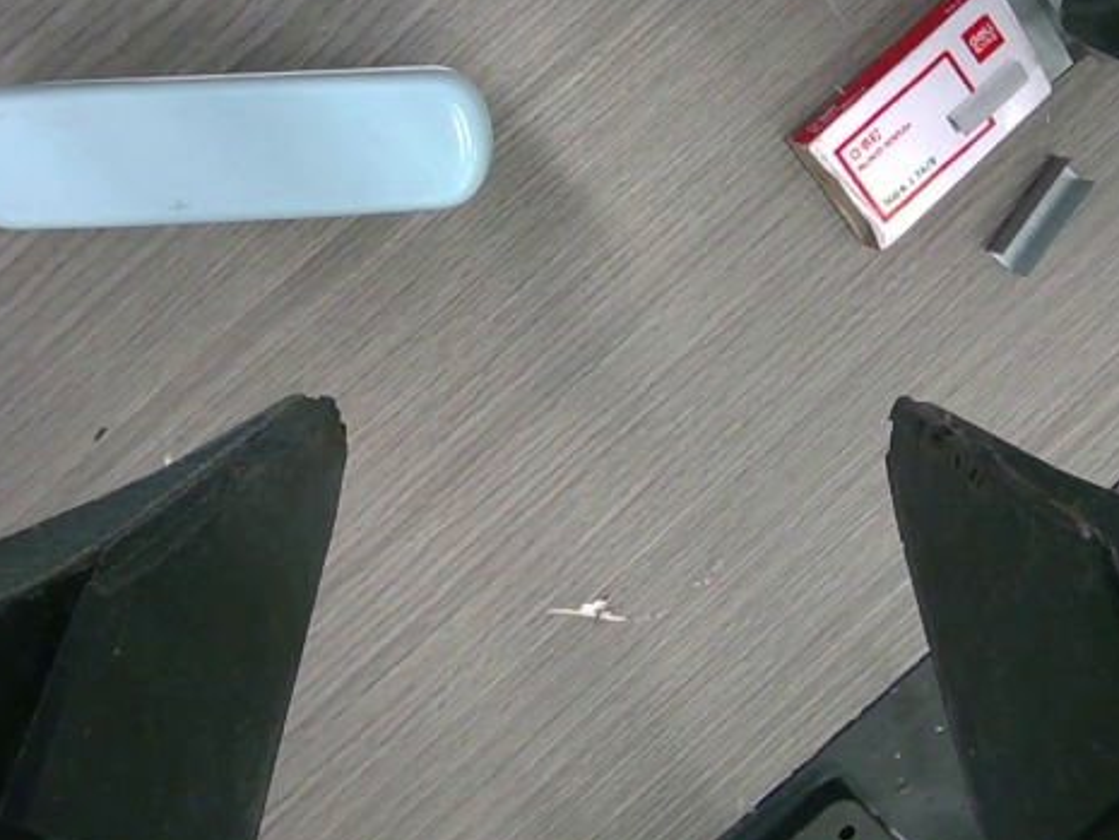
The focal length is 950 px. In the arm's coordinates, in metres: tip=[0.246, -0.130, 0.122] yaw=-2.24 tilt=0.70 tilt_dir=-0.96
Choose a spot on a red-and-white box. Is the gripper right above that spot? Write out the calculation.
Red-and-white box: at (958, 80)
Going straight down, the gripper lands at: (516, 285)
Offset right in the picture ≈ 0.121 m
Offset up in the picture ≈ 0.054 m
Picture right, in the arm's axes = (cos(yaw), sin(yaw)) = (cos(-2.24), sin(-2.24)) = (-0.620, -0.784)
Picture up, in the arm's axes = (-sin(yaw), cos(yaw)) = (0.784, -0.620)
Move = offset right · picture right + offset up · picture up = 0.121 · (-0.620, -0.784) + 0.054 · (0.784, -0.620) = (-0.033, -0.128) m
New position = tip + move = (0.246, -0.130) + (-0.033, -0.128) = (0.213, -0.258) m
Distance to move = √((-0.033)² + (-0.128)²) = 0.132 m
Lined up (within 0.02 m)? 0.132 ≥ 0.02, so no
